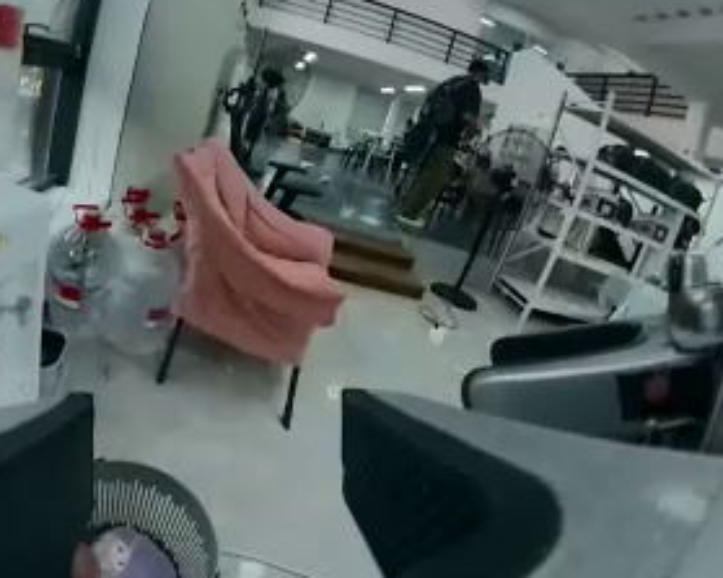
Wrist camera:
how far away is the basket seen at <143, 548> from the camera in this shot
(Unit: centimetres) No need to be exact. 77
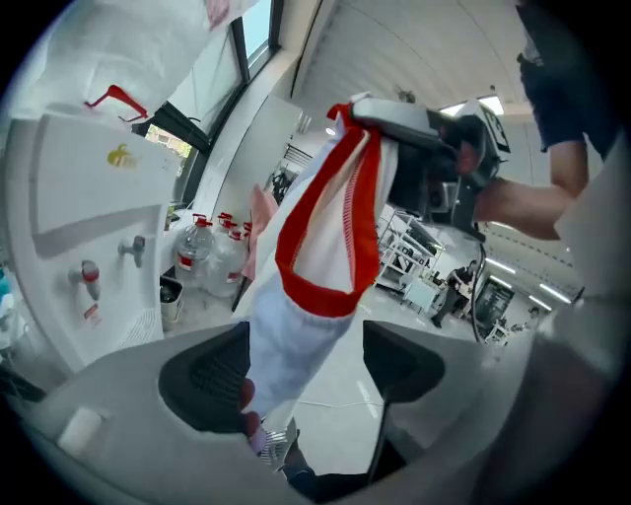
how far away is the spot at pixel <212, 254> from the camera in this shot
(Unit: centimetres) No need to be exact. 92
